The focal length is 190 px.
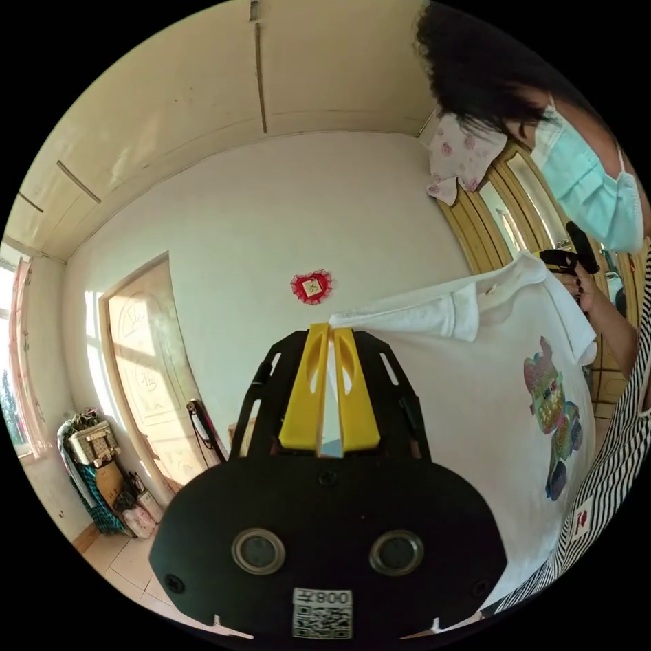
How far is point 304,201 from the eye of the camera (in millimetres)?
1297

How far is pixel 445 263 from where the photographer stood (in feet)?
4.514

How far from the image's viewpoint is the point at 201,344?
3.838 ft

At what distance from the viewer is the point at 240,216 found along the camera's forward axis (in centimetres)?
124.3

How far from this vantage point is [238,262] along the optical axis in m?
1.232
